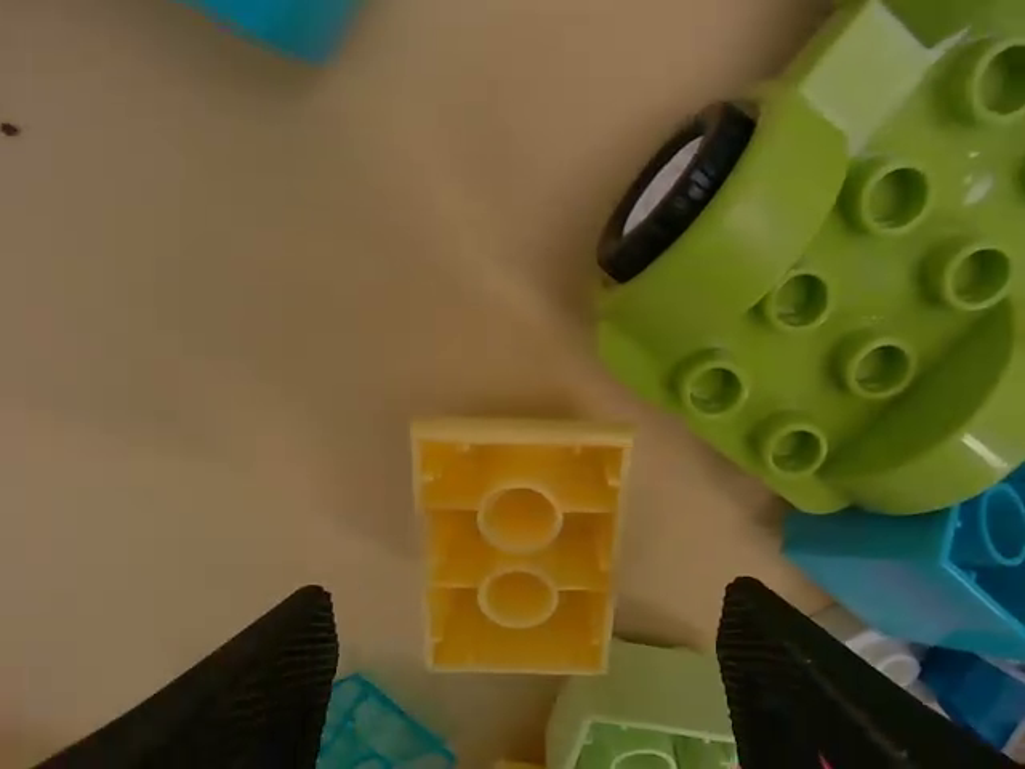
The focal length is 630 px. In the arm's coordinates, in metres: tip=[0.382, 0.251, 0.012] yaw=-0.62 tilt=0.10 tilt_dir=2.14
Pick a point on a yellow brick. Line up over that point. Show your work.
Yellow brick: at (519, 550)
Where the gripper would land: (533, 581)
Offset right in the image: about -0.003 m
Offset up in the image: about 0.005 m
Image right, in the arm's axes = (cos(yaw), sin(yaw)) = (cos(-0.62), sin(-0.62)) = (0.814, -0.581)
Image up, in the arm's axes = (-sin(yaw), cos(yaw)) = (0.581, 0.814)
Move = offset right * image right + offset up * image up = -0.003 * (0.814, -0.581) + 0.005 * (0.581, 0.814) = (0.000, 0.006) m
Target = tip + move = (0.382, 0.251) + (0.000, 0.006) = (0.382, 0.257) m
Length of the move = sqrt(0.000^2 + 0.006^2) = 0.006 m
Lined up before the move (within 0.02 m)? 0.006 < 0.02, so yes
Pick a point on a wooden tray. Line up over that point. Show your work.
Wooden tray: at (209, 321)
Where the gripper would land: (533, 581)
Offset right in the image: about -0.059 m
Offset up in the image: about 0.036 m
Image right, in the arm's axes = (cos(yaw), sin(yaw)) = (cos(-0.62), sin(-0.62)) = (0.814, -0.581)
Image up, in the arm's axes = (-sin(yaw), cos(yaw)) = (0.581, 0.814)
Move = offset right * image right + offset up * image up = -0.059 * (0.814, -0.581) + 0.036 * (0.581, 0.814) = (-0.027, 0.064) m
Target = tip + move = (0.382, 0.251) + (-0.027, 0.064) = (0.355, 0.315) m
Length of the move = sqrt((-0.027)^2 + 0.064^2) = 0.069 m
Lined up before the move (within 0.02 m)? 0.069 >= 0.02, so no
